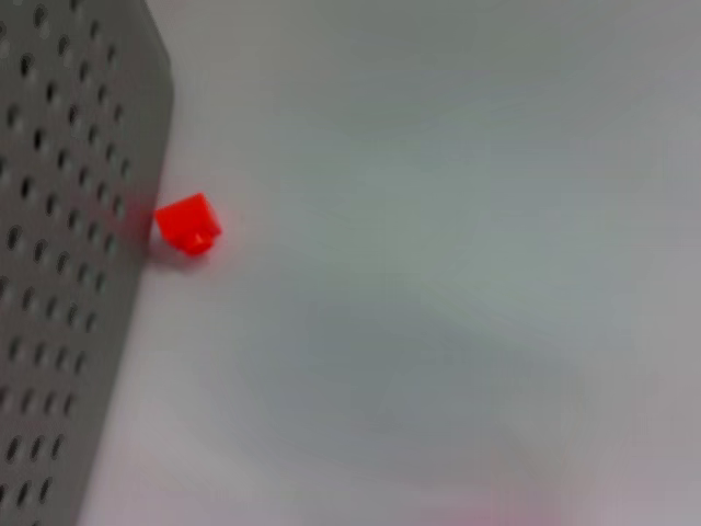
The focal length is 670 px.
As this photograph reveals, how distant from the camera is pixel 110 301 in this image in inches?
7.21

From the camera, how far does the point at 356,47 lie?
0.226 m

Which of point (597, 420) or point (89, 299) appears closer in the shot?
point (89, 299)

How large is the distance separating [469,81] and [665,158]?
0.066 m

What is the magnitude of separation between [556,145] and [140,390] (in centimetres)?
15.1

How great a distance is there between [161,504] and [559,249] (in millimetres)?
142

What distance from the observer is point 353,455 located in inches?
7.78

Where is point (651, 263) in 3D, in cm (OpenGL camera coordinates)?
(9.4, 0.1, -20.5)

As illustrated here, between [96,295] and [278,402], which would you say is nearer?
[96,295]

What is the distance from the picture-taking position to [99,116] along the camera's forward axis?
0.527 feet

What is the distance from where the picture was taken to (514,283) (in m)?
0.206

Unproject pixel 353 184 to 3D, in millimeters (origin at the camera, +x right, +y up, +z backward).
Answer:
(3, 27, -215)

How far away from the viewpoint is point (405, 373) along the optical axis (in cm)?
20.2

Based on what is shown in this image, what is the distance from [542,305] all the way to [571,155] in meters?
0.050

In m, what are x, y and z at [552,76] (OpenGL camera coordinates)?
(0.068, 0.062, -0.220)

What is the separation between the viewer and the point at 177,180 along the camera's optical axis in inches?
8.59

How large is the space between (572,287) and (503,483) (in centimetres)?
6.2

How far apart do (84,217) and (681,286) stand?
17.0 centimetres

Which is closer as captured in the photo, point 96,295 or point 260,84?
point 96,295

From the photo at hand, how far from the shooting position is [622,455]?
194 mm

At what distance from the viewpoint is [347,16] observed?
229 millimetres
